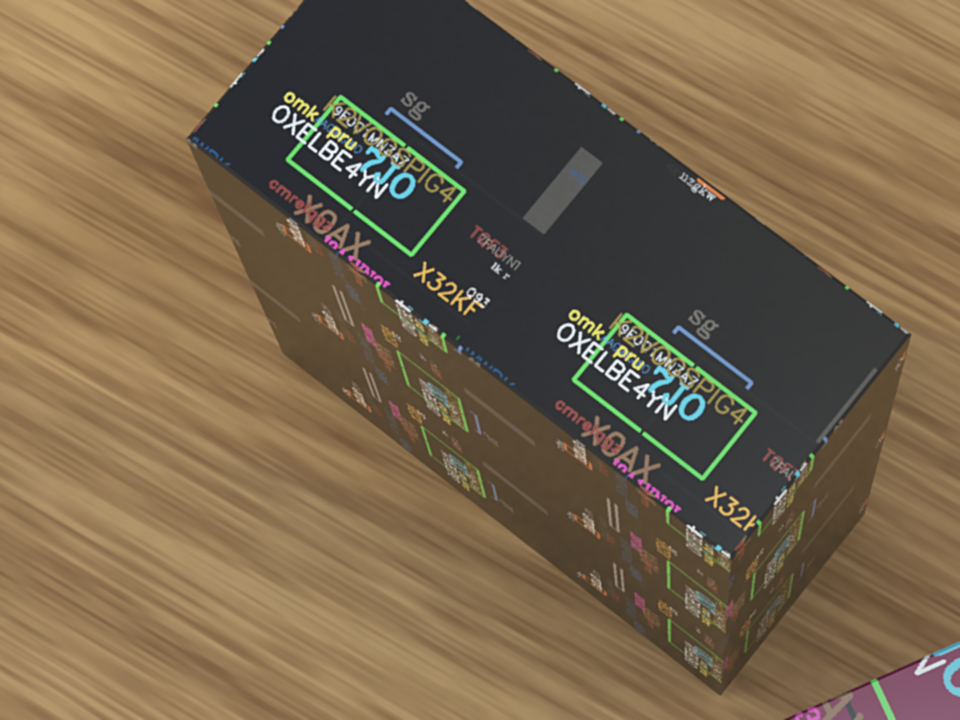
the box at [554, 315] distance to camera (cm):
76.2
the spot at [939, 142] z-depth (cm):
97.3
camera range to the spot at [903, 599] (cm):
94.4
shallower of the spot at [612, 569] and the spot at [737, 521]:
spot at [737, 521]
range to the spot at [752, 639] (cm):
91.1
line length the spot at [939, 142] to the box at [554, 315] (cm):
24.3
Euclidean the spot at [903, 599]–the spot at [752, 639] (cm):
5.5
